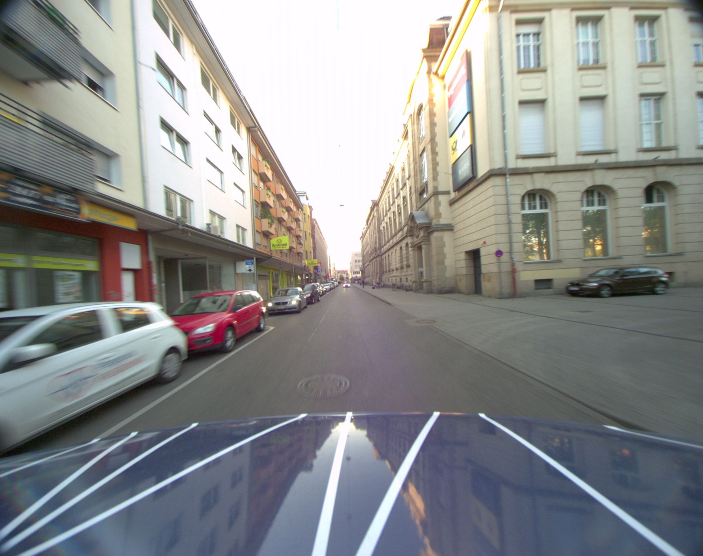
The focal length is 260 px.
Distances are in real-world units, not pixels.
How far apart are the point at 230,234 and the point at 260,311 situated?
37.0 ft

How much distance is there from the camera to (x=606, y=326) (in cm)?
704

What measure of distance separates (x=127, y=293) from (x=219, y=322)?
602 centimetres

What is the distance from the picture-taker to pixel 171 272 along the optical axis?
14.2 meters

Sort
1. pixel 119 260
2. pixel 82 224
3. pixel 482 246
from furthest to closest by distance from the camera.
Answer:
pixel 482 246, pixel 119 260, pixel 82 224

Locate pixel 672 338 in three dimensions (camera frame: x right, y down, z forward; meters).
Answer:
(7.09, 1.34, 5.67)

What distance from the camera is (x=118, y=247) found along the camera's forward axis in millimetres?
8843

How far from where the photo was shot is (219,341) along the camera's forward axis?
18.9 ft

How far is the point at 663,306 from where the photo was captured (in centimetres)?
961

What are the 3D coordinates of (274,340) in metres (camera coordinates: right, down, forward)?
(-2.33, 1.91, 7.78)

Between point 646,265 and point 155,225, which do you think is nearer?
point 155,225

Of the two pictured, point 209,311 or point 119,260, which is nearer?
point 209,311

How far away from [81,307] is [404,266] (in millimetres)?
30157

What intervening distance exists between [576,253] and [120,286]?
21.4 m

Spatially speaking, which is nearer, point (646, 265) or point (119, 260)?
point (119, 260)

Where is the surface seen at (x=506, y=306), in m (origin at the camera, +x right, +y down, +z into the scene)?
(7.48, 1.36, 12.40)

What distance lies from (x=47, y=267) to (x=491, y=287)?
18289 mm

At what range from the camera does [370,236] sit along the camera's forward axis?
6850 centimetres

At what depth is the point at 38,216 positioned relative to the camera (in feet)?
18.0

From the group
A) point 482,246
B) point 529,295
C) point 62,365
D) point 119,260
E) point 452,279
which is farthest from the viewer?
point 452,279

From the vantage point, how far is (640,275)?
1289 cm

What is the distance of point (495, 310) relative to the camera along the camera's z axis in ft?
37.6

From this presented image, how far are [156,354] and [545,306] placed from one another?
14009 millimetres
